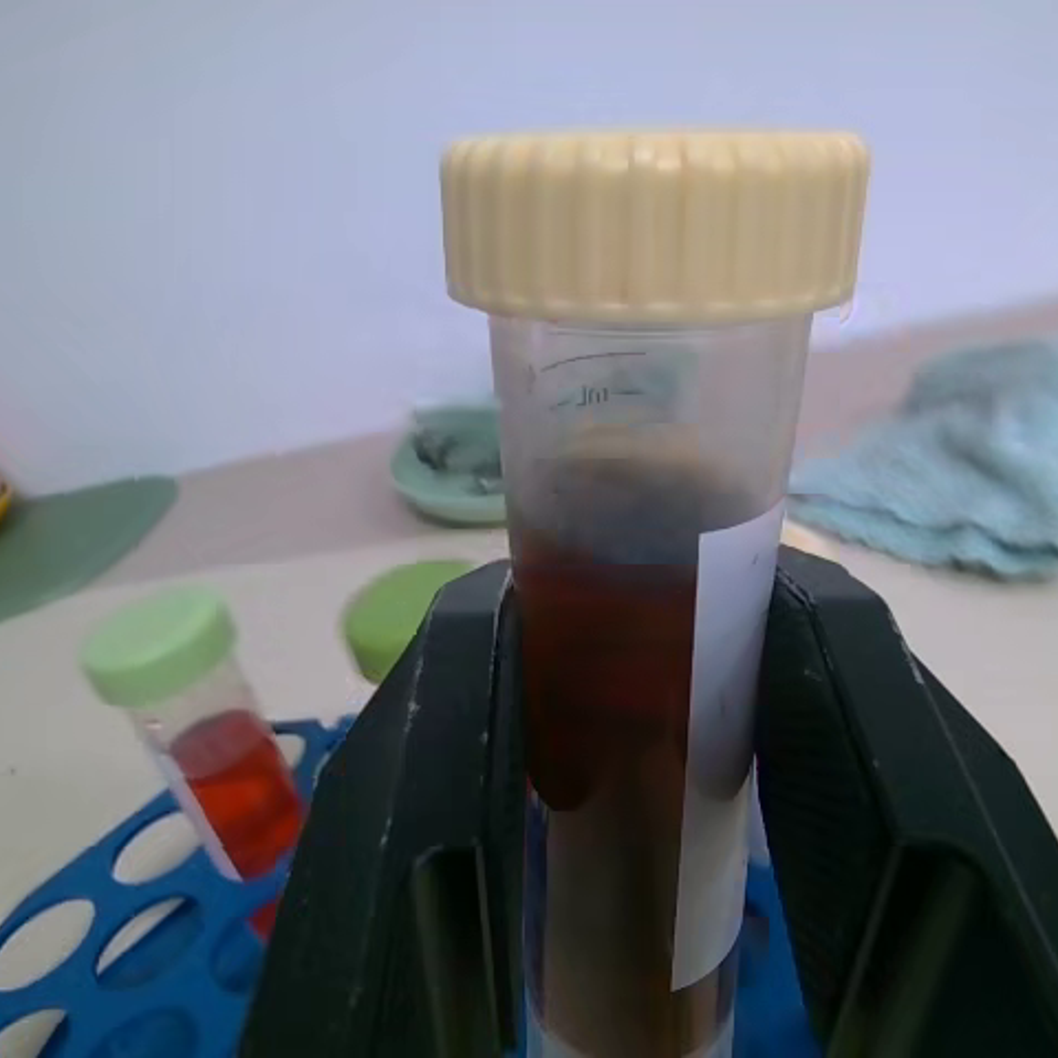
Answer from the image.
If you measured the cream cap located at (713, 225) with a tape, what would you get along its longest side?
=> Roughly 3.2cm at its longest.
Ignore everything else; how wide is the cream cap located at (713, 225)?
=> 1.3cm wide.
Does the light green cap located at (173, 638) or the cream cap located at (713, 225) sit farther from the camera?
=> The light green cap, it's more distant.
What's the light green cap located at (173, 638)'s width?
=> 3.4cm wide.
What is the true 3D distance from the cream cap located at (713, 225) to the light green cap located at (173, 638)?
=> Just about 17.5cm.
